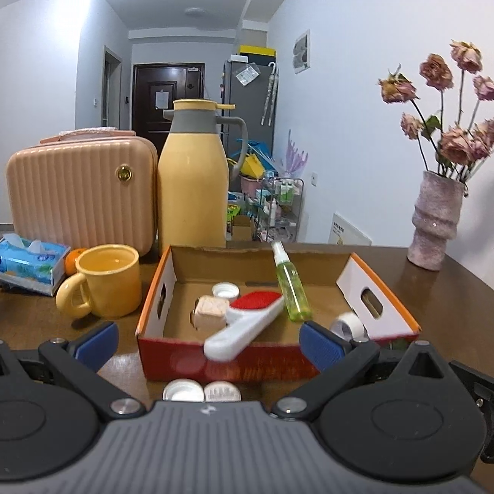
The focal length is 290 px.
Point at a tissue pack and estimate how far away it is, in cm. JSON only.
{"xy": [24, 263], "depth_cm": 39.4}
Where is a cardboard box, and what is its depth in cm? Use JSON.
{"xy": [169, 344], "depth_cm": 25.9}
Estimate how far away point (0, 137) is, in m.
2.19
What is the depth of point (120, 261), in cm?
44.2
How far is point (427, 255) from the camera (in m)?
0.56
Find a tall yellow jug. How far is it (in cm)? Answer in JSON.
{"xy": [192, 165], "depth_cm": 48.0}
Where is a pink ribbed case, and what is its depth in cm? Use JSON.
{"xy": [68, 196], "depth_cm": 47.2}
